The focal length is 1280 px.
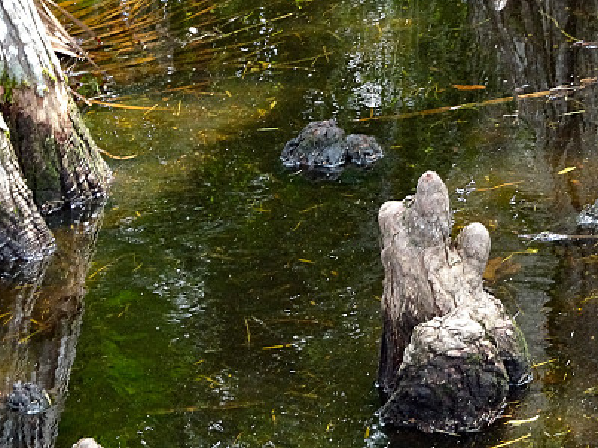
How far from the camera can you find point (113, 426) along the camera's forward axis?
192 inches

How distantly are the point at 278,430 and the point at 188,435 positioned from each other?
34cm

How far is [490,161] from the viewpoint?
21.9 ft

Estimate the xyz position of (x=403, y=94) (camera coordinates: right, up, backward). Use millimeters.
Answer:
(620, 764, -7586)

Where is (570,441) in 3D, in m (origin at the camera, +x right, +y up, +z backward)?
(0.96, -0.77, -4.48)

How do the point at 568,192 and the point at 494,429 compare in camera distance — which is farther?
the point at 568,192

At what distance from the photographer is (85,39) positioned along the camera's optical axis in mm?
8839

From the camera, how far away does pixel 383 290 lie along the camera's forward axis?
5.38 meters

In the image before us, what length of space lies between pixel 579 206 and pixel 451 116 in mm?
1323

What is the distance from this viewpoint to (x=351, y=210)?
630cm

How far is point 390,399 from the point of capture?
15.3ft

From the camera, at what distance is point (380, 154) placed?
6.79 m

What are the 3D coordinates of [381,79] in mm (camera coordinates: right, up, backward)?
(503, 877, -7823)

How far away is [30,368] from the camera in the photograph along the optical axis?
5.36 meters

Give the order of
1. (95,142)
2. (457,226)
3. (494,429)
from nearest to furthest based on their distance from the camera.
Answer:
(494,429)
(457,226)
(95,142)

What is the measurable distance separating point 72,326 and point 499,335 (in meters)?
1.95

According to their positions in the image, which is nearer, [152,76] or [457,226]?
[457,226]

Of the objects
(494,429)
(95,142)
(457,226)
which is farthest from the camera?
(95,142)

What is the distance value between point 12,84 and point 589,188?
2.87 m

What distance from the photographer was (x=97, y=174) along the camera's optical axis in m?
6.82

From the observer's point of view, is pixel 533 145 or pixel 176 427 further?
pixel 533 145

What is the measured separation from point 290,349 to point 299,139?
1.89m

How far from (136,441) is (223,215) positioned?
1.84 metres
